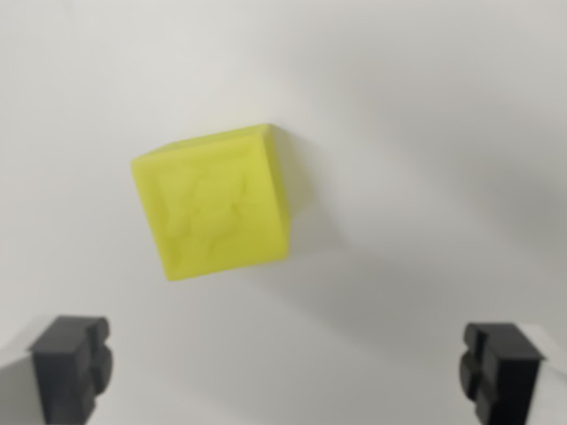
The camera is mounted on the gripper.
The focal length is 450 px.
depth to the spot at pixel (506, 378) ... 91 mm
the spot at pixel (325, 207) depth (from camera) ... 239 mm
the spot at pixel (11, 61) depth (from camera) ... 219 mm
